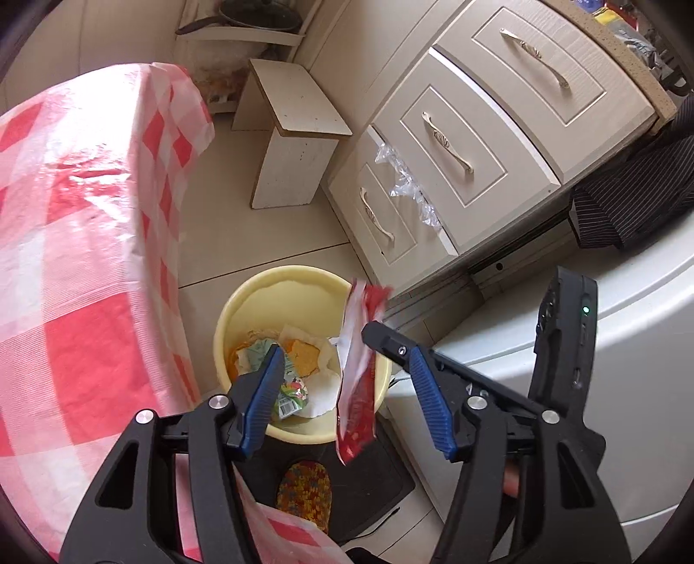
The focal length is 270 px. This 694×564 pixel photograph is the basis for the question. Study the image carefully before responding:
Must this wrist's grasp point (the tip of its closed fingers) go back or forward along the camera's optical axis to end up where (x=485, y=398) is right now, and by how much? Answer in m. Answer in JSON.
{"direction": "back", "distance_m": 0.056}

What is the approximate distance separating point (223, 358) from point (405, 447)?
1.502ft

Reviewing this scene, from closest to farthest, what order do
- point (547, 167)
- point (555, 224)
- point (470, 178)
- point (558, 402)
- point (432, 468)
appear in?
point (558, 402), point (547, 167), point (470, 178), point (432, 468), point (555, 224)

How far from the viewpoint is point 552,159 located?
255 mm

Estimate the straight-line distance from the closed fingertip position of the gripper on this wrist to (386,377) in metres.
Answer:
0.21

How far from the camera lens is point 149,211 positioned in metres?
0.19

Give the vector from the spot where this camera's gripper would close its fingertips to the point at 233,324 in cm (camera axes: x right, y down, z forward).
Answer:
(-14.7, 2.2, 19.7)

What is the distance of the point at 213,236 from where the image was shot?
0.56 meters

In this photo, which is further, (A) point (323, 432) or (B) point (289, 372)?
(B) point (289, 372)

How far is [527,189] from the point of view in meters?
0.30

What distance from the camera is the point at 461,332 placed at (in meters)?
0.64

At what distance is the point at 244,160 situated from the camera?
684 mm

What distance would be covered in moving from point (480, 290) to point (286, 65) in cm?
103.2

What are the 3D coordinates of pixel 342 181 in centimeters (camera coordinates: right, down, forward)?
(-0.6, -24.2, 61.3)

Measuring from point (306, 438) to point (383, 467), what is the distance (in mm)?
365

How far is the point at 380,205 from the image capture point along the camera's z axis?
537mm

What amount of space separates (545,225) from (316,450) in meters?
0.91

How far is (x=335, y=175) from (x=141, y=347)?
620mm

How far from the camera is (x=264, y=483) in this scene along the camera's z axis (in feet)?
1.26

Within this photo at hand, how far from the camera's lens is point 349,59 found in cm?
47.1

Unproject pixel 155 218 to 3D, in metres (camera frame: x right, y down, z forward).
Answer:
(-0.198, -0.065, 0.222)

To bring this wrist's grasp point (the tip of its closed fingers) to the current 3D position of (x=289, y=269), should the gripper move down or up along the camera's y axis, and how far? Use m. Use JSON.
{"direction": "up", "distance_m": 0.049}

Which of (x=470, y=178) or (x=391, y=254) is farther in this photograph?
(x=391, y=254)

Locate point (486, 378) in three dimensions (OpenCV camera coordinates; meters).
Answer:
(0.062, 0.042, 0.099)

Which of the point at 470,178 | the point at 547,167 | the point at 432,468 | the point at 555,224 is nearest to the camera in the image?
the point at 547,167

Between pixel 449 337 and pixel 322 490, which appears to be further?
pixel 449 337

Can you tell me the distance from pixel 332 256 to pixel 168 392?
24.49 inches
